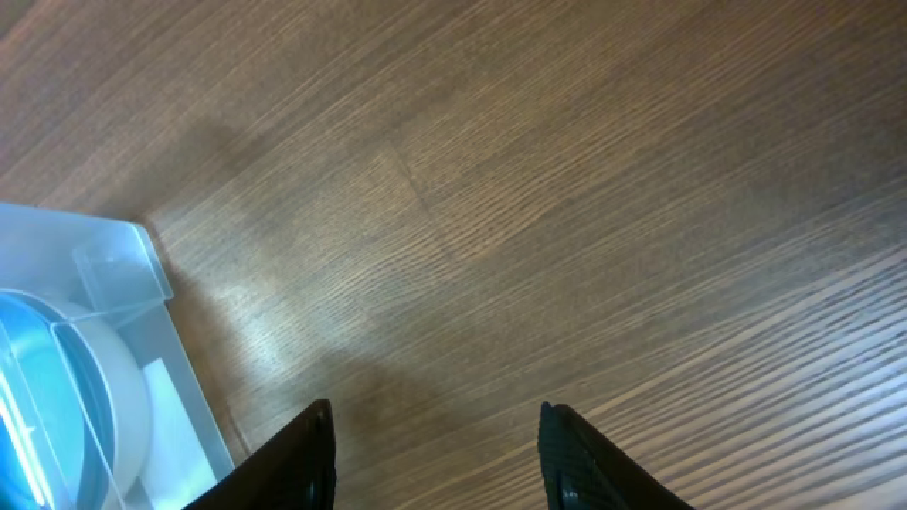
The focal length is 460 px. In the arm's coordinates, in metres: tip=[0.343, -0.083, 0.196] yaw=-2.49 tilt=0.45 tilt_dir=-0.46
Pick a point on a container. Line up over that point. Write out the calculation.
Container: pixel (111, 441)
Going straight down, the gripper lands at: (517, 300)
Error right in the picture ≈ -0.259 m
Error up in the picture ≈ -0.096 m
Picture right, in the arm's axes = (cos(yaw), sin(yaw)) = (cos(-2.49), sin(-2.49)) = (-0.795, -0.606)
Picture up, in the arm's axes = (-sin(yaw), cos(yaw)) = (0.606, -0.795)
Move = error right · picture right + error up · picture up = -0.259 · (-0.795, -0.606) + (-0.096) · (0.606, -0.795) = (0.148, 0.233) m
Goal = tip + move = (0.343, -0.083) + (0.148, 0.233) = (0.491, 0.150) m
Distance to move = √(0.148² + 0.233²) = 0.276 m
Already lined up (within 0.02 m)? 0.276 ≥ 0.02, so no
